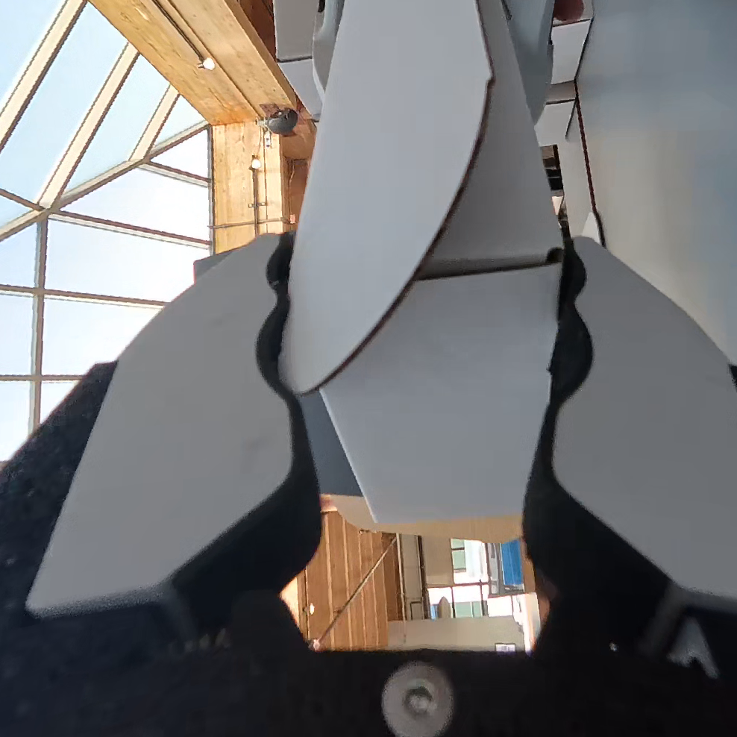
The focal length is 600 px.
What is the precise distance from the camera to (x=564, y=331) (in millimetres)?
98

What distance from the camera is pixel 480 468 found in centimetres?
15.5

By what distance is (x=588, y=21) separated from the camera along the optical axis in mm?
450

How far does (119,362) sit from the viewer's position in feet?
0.311

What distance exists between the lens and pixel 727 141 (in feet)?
0.793

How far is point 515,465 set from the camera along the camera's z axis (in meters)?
0.154

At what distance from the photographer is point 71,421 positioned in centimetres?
8.6
